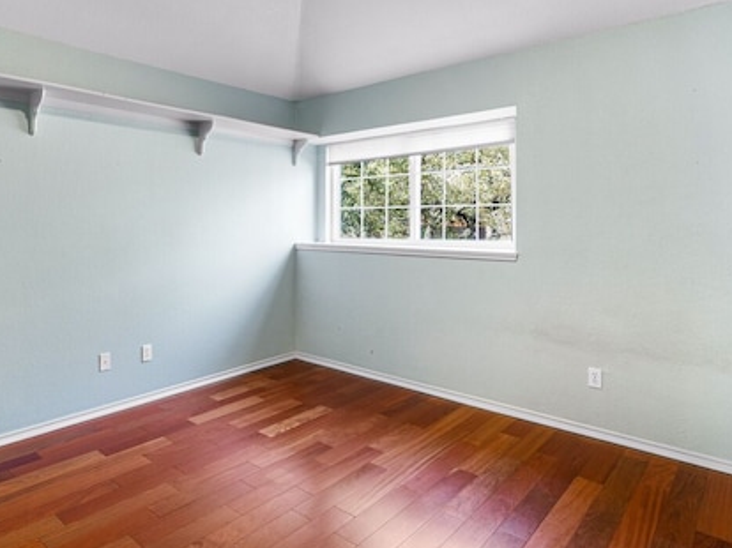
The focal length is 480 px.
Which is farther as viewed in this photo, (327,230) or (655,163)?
(327,230)

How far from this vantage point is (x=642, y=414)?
119 inches

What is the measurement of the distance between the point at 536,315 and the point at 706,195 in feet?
3.52

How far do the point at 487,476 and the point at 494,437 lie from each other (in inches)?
18.7

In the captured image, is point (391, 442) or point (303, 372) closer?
point (391, 442)

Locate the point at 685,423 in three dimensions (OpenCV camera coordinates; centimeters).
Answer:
(161, 75, 292)

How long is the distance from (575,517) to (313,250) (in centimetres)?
260

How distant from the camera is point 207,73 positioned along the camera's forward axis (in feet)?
10.9

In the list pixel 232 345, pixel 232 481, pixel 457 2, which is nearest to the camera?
pixel 232 481

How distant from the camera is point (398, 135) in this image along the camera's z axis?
3.97 metres

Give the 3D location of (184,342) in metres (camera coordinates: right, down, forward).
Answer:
(-1.33, 0.49, 3.41)

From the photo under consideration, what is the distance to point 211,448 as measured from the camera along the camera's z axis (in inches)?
105

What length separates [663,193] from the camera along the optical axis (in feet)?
9.32

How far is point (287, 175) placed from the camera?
13.5ft

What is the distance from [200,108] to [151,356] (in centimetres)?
183

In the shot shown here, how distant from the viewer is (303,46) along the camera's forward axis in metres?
3.43

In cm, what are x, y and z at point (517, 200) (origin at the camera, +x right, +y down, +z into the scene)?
(94, -50, 330)

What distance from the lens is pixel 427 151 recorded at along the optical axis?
12.6ft

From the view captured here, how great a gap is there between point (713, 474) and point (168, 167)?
3521mm

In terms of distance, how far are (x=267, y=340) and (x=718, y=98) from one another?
10.9ft

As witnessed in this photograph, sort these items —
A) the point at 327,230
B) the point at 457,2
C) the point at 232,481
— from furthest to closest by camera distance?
the point at 327,230 → the point at 457,2 → the point at 232,481

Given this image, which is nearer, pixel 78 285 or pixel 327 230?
pixel 78 285

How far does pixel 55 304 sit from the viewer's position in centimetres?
265
